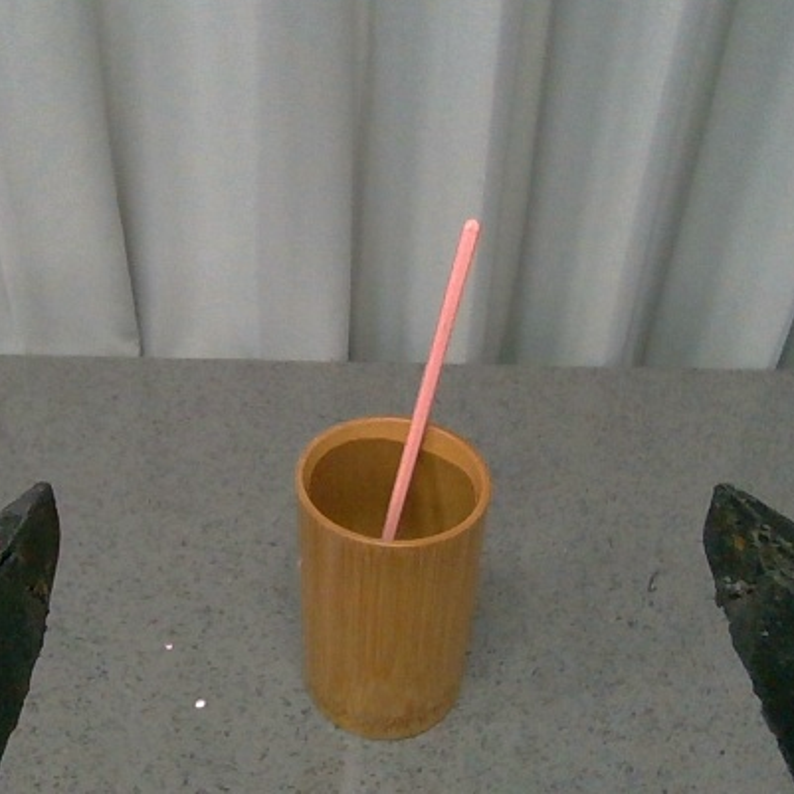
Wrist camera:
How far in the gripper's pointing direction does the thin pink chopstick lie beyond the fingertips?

24.6 cm.

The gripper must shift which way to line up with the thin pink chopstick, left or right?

Right.

